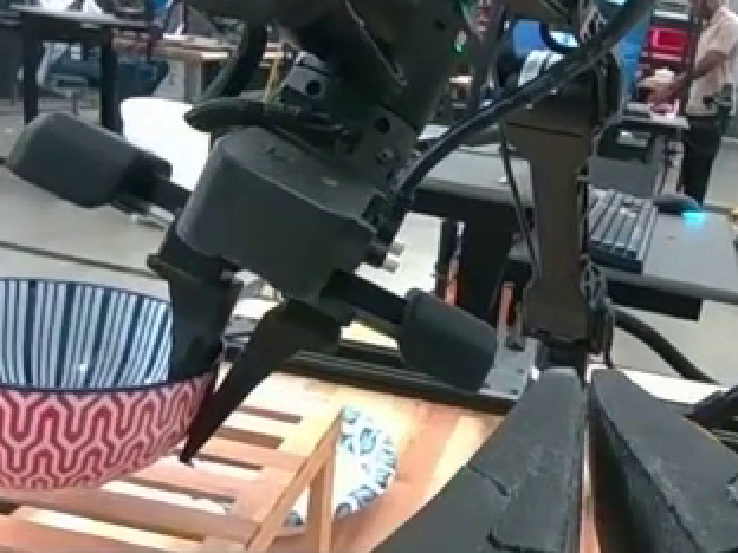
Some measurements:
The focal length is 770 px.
Out of the spot at (346, 287) and the spot at (74, 310), the one further from the camera is the spot at (74, 310).
As for the spot at (672, 258) and the spot at (154, 497), the farther away is the spot at (672, 258).
Measured point to point, the spot at (628, 280) and the spot at (701, 272) are 14.5 centimetres apart.
Along the camera's viewing axis, the spot at (481, 289) is 121.7 centimetres out.
The spot at (628, 280) is at a depth of 110.1 centimetres.
The spot at (701, 272) appears at a camera distance of 114.4 centimetres.
